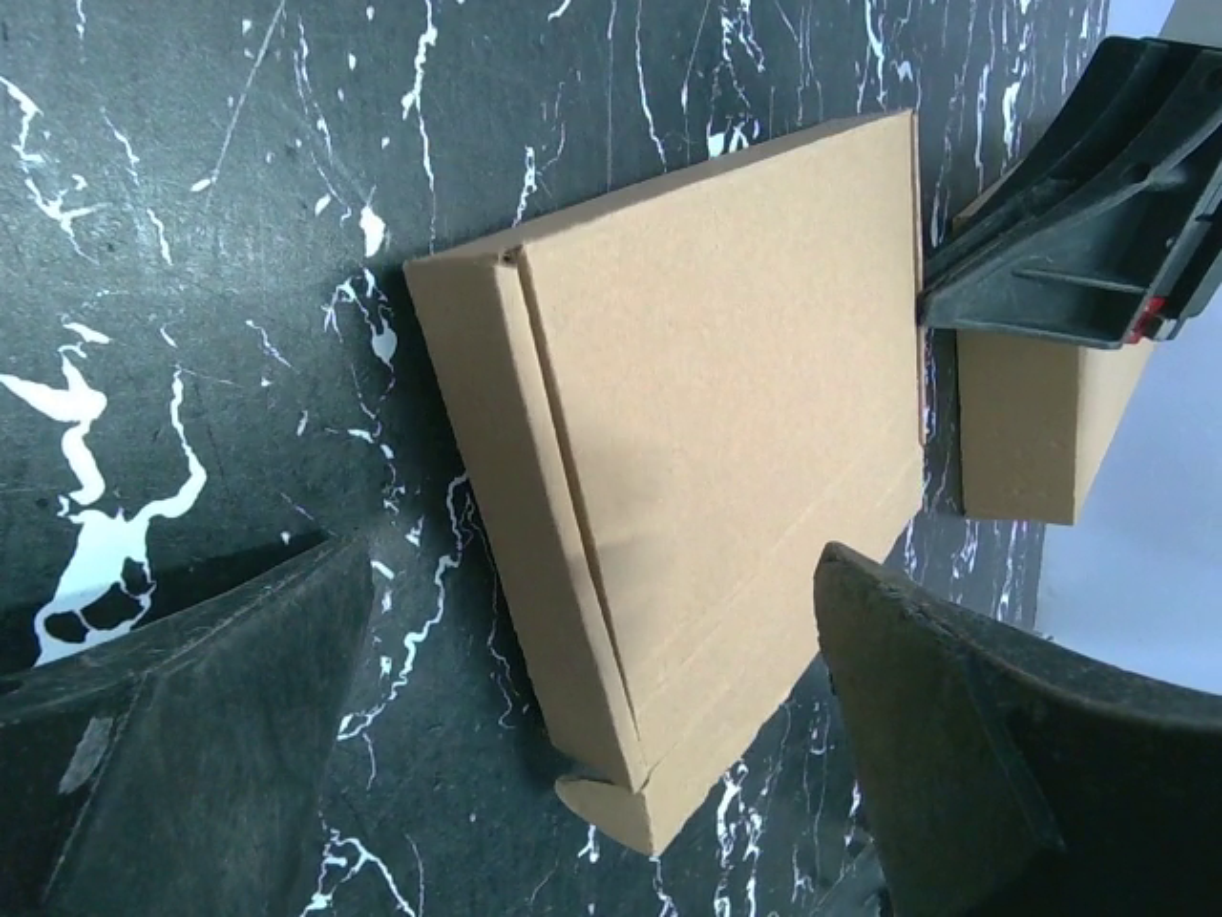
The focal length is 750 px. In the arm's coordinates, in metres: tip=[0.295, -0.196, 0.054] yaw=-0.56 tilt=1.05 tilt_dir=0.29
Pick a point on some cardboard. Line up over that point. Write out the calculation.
Cardboard: pixel (1041, 402)
Going straight down, the gripper lands at: (554, 550)
Error right in the picture ≈ 0.352 m
Error up in the picture ≈ 0.012 m
Picture right, in the arm's axes = (cos(yaw), sin(yaw)) = (cos(-0.56), sin(-0.56)) = (0.847, -0.531)
Picture up, in the arm's axes = (-sin(yaw), cos(yaw)) = (0.531, 0.847)
Move = error right · picture right + error up · picture up = 0.352 · (0.847, -0.531) + 0.012 · (0.531, 0.847) = (0.305, -0.177) m
New position = tip + move = (0.295, -0.196) + (0.305, -0.177) = (0.600, -0.373) m
Length of the move = √(0.305² + (-0.177)²) = 0.353 m
Lined up before moving (within 0.02 m)? 0.353 ≥ 0.02, so no
